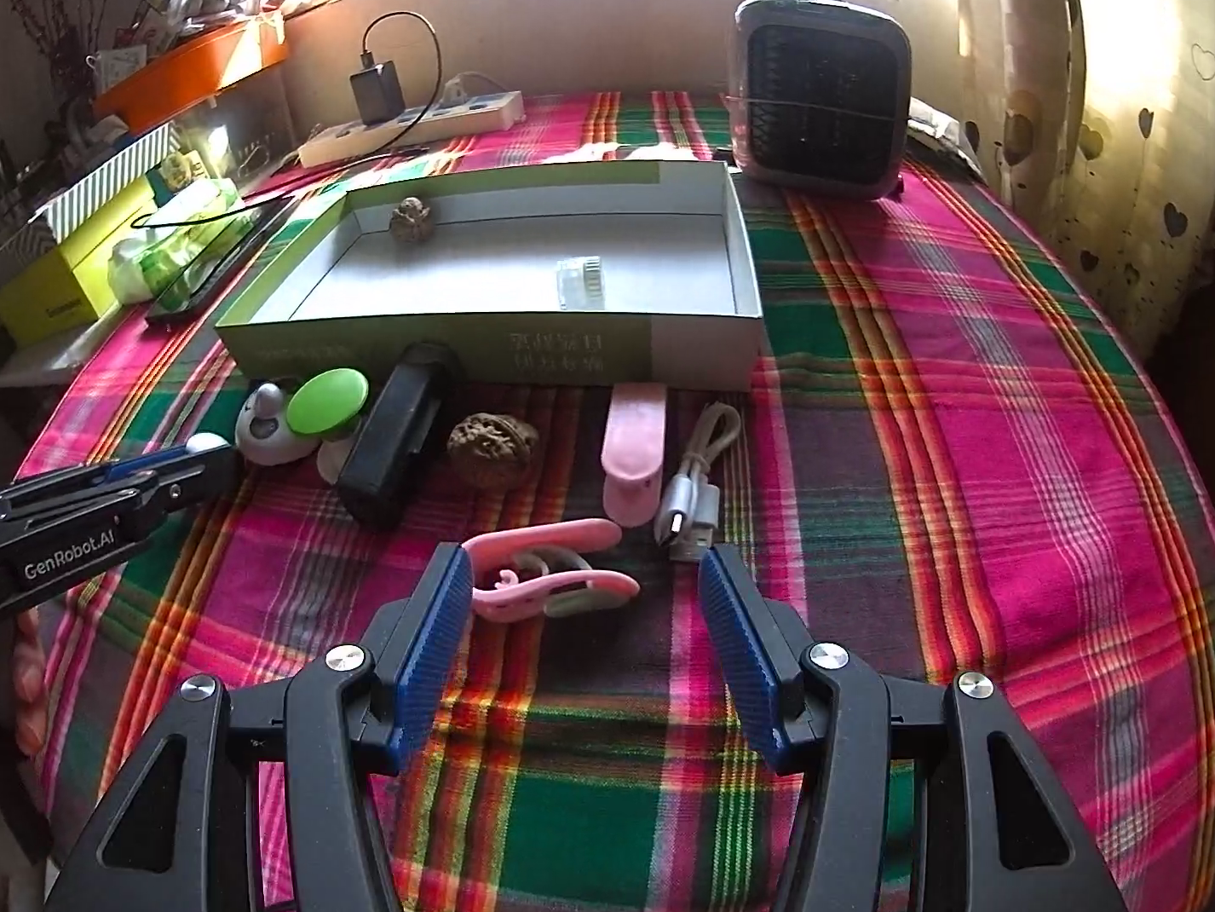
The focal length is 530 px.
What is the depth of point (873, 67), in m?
0.22
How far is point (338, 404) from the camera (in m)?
0.17
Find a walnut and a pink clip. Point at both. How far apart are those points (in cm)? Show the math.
Walnut: pixel (492, 448), depth ≈ 15.8 cm
Pink clip: pixel (492, 552), depth ≈ 14.0 cm
Difference in the image plane ≈ 2.8 cm
Depth difference = 15.8 - 14.0 = 1.8 cm
Distance = √(difference in the image plane² + depth difference²) = √(2.8² + 1.8²) = 3.3 cm
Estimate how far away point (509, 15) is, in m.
0.48
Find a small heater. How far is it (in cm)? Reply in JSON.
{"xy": [819, 106], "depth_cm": 24.8}
